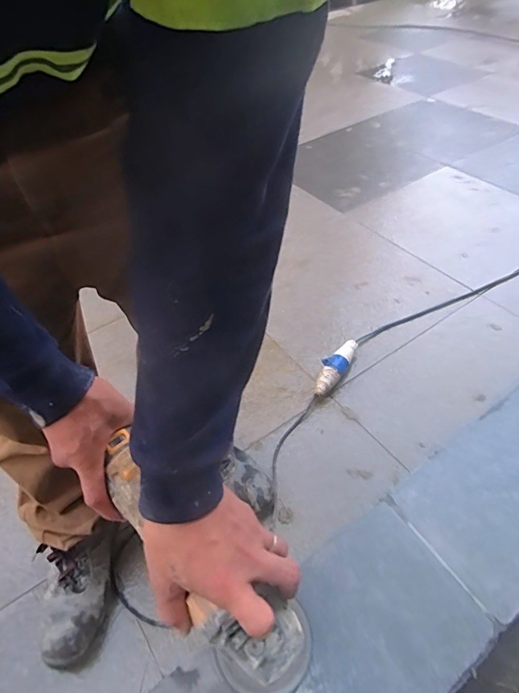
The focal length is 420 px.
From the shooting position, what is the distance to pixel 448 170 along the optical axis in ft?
5.827

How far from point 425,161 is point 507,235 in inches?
25.72

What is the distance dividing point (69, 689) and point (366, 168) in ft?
6.156

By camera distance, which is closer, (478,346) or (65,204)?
(65,204)

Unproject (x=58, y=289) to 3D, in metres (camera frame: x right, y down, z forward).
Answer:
(-0.249, -0.071, 0.526)

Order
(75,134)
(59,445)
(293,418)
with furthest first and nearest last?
(293,418) → (75,134) → (59,445)

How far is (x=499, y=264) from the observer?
132.3 cm

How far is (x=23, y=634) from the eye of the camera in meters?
0.749

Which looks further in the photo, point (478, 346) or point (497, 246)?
point (497, 246)

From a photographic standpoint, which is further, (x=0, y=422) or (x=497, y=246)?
(x=497, y=246)

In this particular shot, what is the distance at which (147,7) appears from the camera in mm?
187

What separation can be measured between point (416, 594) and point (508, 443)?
0.213 m

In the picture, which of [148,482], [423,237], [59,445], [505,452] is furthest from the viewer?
[423,237]

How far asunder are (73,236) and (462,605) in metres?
0.530

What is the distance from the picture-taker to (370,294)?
1.282 metres

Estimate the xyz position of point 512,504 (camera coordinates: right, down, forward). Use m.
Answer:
(0.277, 0.172, 0.465)

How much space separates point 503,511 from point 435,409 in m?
0.575

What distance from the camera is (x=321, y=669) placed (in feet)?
1.232

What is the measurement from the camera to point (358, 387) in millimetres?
1075

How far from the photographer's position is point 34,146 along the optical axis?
0.404 meters

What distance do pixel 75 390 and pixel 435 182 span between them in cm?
180.0

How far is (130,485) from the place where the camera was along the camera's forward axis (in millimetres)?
379

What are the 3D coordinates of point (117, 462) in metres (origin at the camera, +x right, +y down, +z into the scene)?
(-0.129, 0.105, 0.385)
